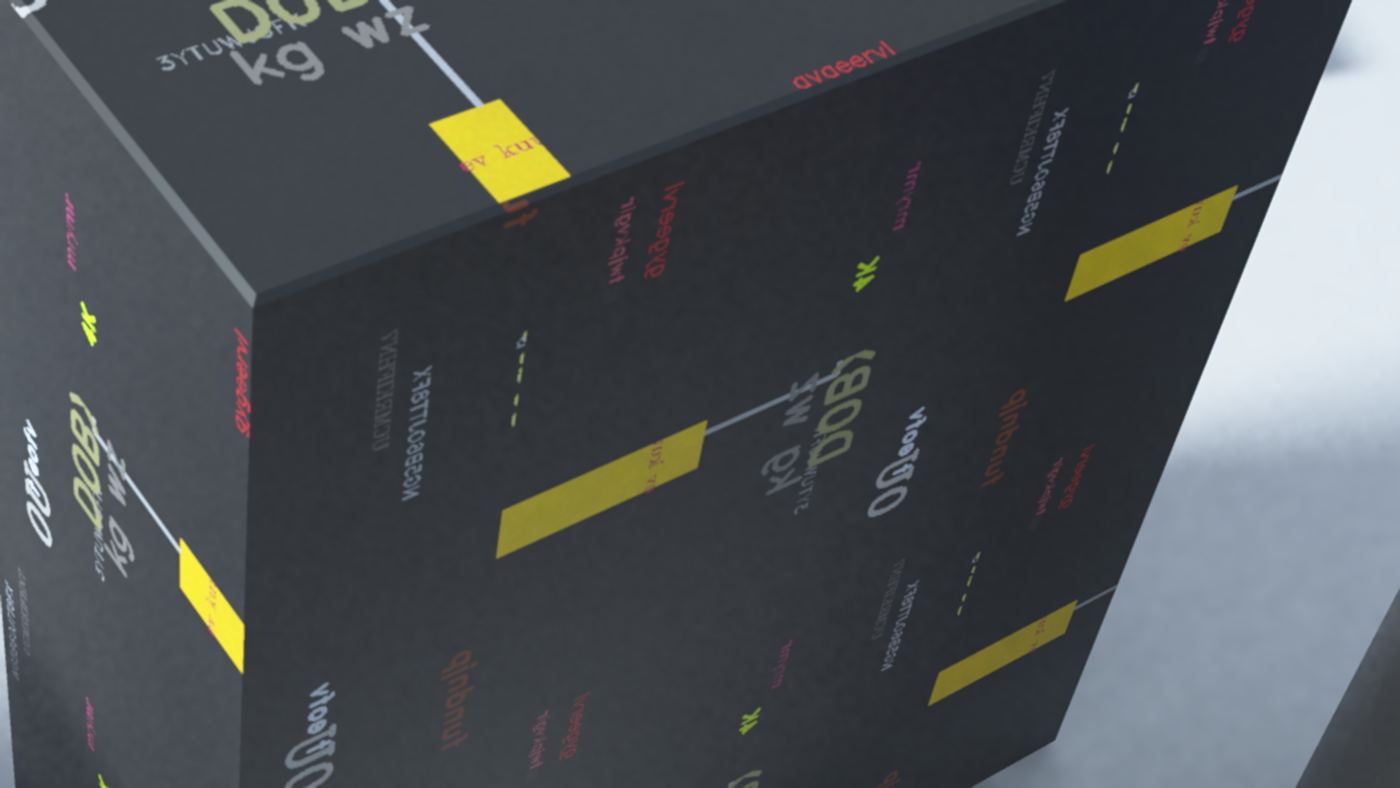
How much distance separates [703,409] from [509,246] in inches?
2.05

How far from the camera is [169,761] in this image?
1.082 feet

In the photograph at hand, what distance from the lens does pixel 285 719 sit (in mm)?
307

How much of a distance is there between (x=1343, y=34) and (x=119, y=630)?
381mm

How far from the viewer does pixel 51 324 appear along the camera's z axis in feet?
1.004

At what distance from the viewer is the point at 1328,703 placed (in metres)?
0.480

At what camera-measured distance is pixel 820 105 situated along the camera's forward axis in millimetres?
289

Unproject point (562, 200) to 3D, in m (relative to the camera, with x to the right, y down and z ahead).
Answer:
(-0.014, -0.020, 0.272)

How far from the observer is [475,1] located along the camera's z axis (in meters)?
0.288

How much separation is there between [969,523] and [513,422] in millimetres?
108

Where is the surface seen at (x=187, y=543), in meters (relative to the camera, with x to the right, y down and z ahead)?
(-0.056, 0.016, 0.294)

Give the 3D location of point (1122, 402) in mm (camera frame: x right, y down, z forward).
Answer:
(61, 1, 387)

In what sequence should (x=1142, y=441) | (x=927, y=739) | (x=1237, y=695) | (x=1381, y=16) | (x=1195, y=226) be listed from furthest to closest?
(x=1381, y=16) > (x=1237, y=695) > (x=927, y=739) > (x=1142, y=441) > (x=1195, y=226)

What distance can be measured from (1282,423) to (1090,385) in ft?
0.531

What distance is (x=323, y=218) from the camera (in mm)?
262

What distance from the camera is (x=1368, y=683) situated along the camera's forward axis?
38.6cm

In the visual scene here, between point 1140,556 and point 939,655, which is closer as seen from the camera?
point 939,655

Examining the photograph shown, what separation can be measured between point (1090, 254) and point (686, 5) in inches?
3.20

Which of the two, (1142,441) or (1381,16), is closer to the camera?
(1142,441)

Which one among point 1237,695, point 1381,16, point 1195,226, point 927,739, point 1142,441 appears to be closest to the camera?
point 1195,226

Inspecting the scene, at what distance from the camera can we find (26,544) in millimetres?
348

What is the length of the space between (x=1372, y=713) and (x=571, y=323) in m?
0.153
